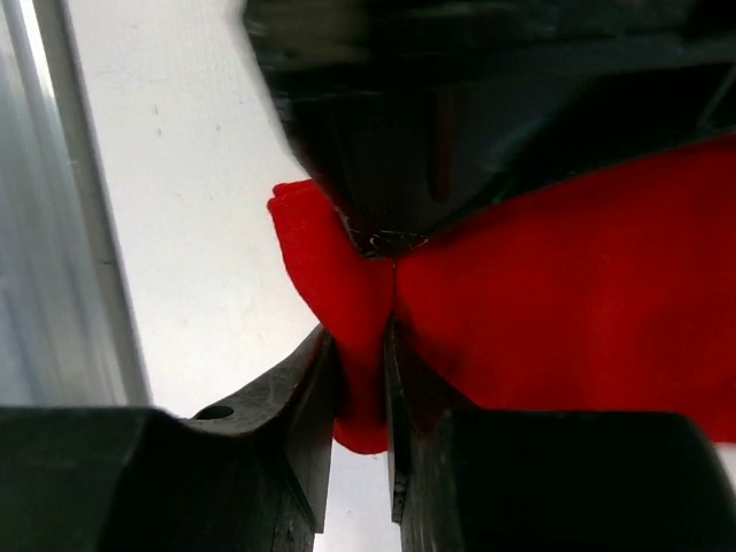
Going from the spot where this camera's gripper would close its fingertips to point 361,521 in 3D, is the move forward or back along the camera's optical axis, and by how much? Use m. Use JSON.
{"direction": "forward", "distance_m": 0.036}

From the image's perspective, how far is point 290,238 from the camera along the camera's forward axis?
124mm

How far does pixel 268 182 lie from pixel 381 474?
0.388 ft

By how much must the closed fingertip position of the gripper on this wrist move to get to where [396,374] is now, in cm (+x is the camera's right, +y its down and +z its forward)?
(0.9, 0.3, -5.1)

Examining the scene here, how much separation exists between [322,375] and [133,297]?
12.4 cm

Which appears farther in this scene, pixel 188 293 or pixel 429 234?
pixel 188 293

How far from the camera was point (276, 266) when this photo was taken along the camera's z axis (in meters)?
0.165

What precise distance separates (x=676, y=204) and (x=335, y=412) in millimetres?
111

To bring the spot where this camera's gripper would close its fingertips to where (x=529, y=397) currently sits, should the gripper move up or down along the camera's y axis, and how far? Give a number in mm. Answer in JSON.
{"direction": "down", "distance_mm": 20}

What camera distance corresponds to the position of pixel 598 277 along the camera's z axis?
0.126 meters

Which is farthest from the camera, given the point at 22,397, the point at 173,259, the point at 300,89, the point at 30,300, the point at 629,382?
the point at 22,397

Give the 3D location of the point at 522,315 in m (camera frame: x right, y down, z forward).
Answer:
(0.043, 0.012, 0.133)

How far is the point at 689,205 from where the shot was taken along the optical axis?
4.60 inches

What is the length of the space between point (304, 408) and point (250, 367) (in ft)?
0.336

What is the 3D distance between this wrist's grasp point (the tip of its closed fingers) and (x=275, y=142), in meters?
0.069

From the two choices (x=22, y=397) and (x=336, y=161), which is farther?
(x=22, y=397)

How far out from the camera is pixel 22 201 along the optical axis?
0.194m

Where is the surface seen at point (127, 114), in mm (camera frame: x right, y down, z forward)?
(-94, -60, 168)

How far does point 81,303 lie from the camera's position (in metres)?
0.201

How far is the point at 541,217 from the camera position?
0.125 meters

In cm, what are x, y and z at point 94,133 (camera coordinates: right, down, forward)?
(-11.1, -5.5, 17.6)

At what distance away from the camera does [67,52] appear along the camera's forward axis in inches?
6.68

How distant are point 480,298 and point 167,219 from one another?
0.123 metres

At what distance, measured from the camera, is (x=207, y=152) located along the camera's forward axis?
0.531ft

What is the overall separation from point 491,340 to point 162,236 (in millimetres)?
132

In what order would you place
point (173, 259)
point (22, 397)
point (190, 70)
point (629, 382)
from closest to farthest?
1. point (629, 382)
2. point (190, 70)
3. point (173, 259)
4. point (22, 397)

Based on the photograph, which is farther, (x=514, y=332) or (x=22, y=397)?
(x=22, y=397)
